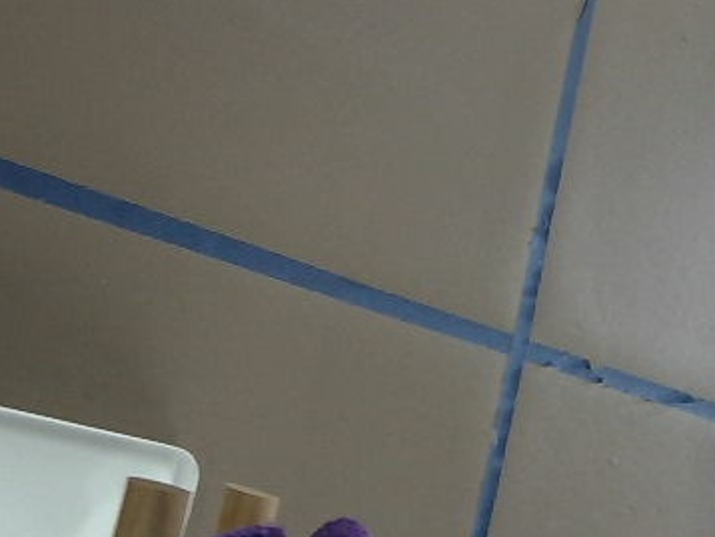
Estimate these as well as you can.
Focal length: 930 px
<question>Work out how far the spot at pixel (666, 528) is from the camera's viewpoint. (in inches) Return JSON.</question>
<answer>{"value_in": 20.1}</answer>
<question>From the viewpoint of this shot, is the spot at pixel (20, 412) under 6.5 inches away? Return JSON.</question>
<answer>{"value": false}</answer>
<question>which of the spot at pixel (280, 498) and the spot at pixel (500, 132) does the camera see from farther away
Return JSON.</question>
<answer>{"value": "spot at pixel (500, 132)"}</answer>
<question>Quick one: depth of the spot at pixel (250, 336) (inches)? Return JSON.</question>
<answer>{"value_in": 14.4}</answer>
<question>So how far away from us is the spot at pixel (514, 404) in this picture (inches)? Return JSON.</question>
<answer>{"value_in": 17.6}</answer>
